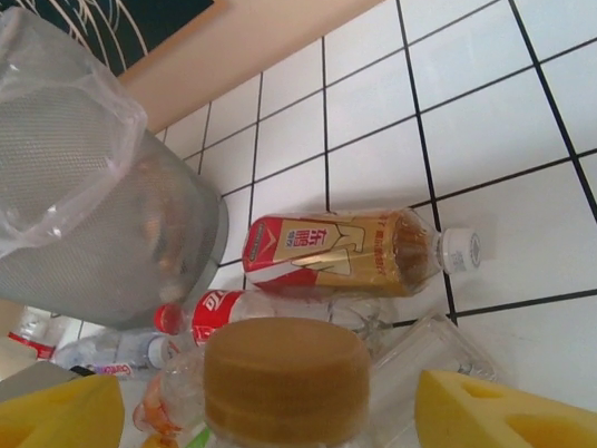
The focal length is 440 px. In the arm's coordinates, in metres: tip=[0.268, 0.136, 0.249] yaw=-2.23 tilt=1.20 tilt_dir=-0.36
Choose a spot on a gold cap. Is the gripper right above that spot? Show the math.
Gold cap: pixel (286, 381)
Spot straight below the gripper: (267, 395)
Offset right in the image ≈ 0.010 m
Offset up in the image ≈ -0.002 m
Image right, in the arm's axes = (cos(yaw), sin(yaw)) = (cos(-2.23), sin(-2.23)) = (-0.612, -0.790)
Image up, in the arm's axes = (-sin(yaw), cos(yaw)) = (0.790, -0.612)
Move = offset right × image right + offset up × image up = 0.010 × (-0.612, -0.790) + (-0.002) × (0.790, -0.612) = (-0.008, -0.007) m
New position = tip + move = (0.268, 0.136) + (-0.008, -0.007) = (0.260, 0.129) m
Length of the move = √((-0.008)² + (-0.007)²) = 0.011 m
Lined up (within 0.02 m)? 0.011 < 0.02, so yes
